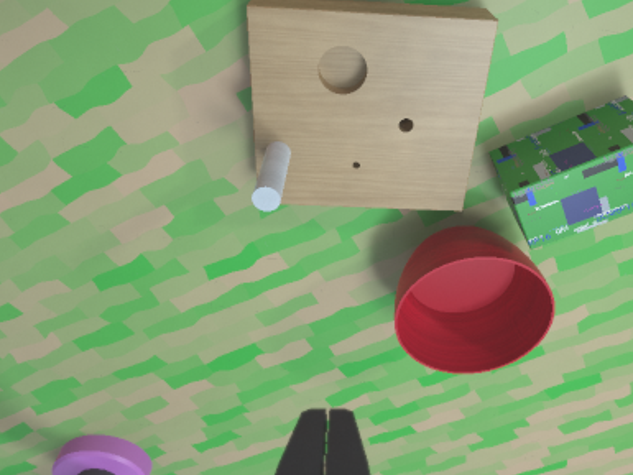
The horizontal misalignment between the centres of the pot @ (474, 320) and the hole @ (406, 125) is 14 centimetres.
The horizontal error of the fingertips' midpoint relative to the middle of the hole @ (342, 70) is 2 centimetres.
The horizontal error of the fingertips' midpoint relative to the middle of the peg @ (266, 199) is 5 centimetres.
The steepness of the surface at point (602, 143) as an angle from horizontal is 90 degrees.
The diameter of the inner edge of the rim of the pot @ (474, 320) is 11 centimetres.
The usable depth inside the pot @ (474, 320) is 5 centimetres.
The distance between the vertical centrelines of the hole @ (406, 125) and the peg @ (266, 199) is 8 centimetres.
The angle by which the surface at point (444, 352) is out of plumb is 8 degrees.
